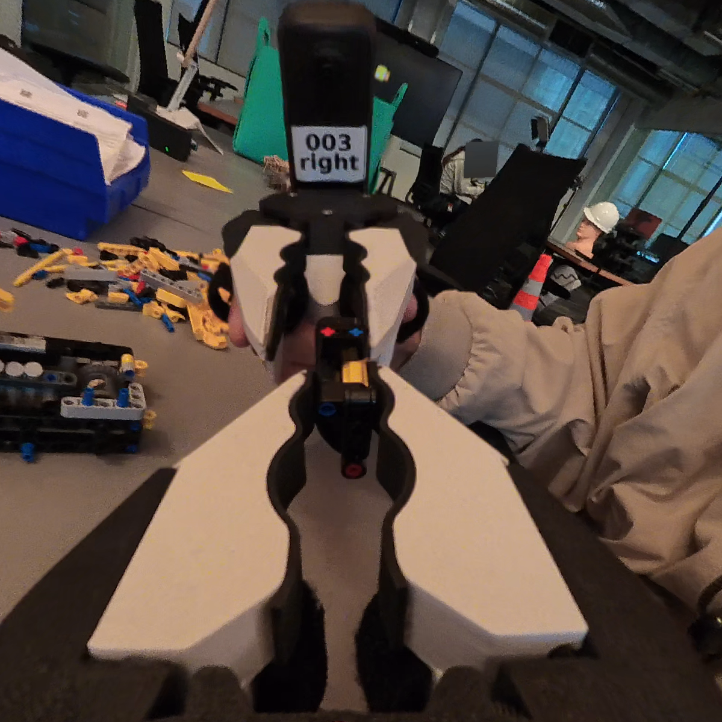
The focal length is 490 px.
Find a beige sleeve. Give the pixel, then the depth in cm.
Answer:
(647, 340), 38.3 cm

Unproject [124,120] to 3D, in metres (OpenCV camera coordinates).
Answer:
(-0.277, -0.276, 0.600)

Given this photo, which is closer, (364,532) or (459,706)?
(459,706)

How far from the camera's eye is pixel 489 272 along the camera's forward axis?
1298 mm

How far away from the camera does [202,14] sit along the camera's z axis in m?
1.338

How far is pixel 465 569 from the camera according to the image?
7.1 centimetres

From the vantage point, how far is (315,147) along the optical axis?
269 mm

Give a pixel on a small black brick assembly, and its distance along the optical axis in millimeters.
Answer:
(346, 421), 124 millimeters

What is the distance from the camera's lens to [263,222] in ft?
0.807

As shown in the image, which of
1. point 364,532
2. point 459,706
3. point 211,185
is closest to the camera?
point 459,706

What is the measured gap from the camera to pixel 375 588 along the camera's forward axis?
249 mm

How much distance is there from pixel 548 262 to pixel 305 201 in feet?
6.587

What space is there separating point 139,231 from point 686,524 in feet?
1.996

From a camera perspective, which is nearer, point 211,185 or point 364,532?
point 364,532

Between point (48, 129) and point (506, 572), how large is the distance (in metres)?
0.522

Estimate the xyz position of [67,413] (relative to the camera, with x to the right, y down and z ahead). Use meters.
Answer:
(-0.147, 0.028, 0.237)

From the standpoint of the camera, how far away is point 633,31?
17.410 feet

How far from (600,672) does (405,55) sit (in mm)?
6181

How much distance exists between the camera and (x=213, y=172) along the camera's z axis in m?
1.049
